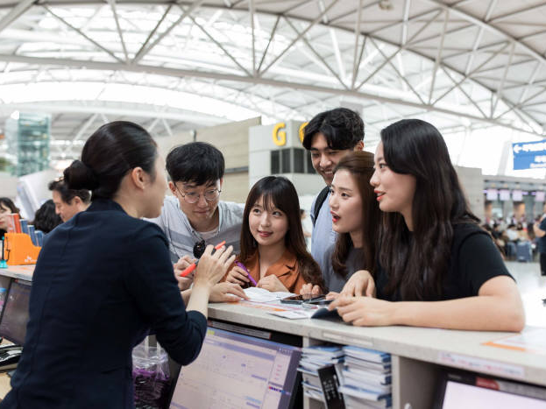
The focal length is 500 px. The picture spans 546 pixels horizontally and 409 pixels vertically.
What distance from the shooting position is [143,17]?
15.7 metres

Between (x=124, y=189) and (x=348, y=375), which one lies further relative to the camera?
(x=124, y=189)

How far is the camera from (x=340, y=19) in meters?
13.6

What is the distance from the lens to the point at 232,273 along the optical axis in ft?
6.93

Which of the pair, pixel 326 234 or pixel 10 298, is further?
pixel 10 298

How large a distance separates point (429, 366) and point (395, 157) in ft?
1.89

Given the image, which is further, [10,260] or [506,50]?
[506,50]

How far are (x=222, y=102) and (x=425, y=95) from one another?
10.4 meters

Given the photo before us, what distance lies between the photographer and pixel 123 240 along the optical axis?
128 centimetres

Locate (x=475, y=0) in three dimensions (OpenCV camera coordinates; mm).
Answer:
(4845, -4885, 11913)

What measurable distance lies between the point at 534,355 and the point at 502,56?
56.9 ft

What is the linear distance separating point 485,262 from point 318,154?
49.7 inches

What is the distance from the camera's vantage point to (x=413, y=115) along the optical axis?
2363cm

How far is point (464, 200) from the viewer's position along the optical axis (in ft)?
4.79

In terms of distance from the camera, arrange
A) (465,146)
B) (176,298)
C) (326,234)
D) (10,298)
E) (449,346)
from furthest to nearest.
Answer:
(465,146)
(10,298)
(326,234)
(176,298)
(449,346)

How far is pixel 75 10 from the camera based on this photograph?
579 inches

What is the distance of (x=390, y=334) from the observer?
46.0 inches

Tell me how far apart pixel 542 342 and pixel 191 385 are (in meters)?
1.10

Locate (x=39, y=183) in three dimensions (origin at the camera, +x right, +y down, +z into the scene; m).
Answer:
(-6.17, -0.55, 13.33)

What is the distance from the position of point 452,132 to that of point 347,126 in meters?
23.9

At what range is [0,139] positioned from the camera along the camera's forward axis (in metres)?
20.8

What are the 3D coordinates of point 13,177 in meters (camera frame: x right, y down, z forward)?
(-8.16, -0.85, 15.91)

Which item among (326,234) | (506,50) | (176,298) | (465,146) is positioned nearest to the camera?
(176,298)
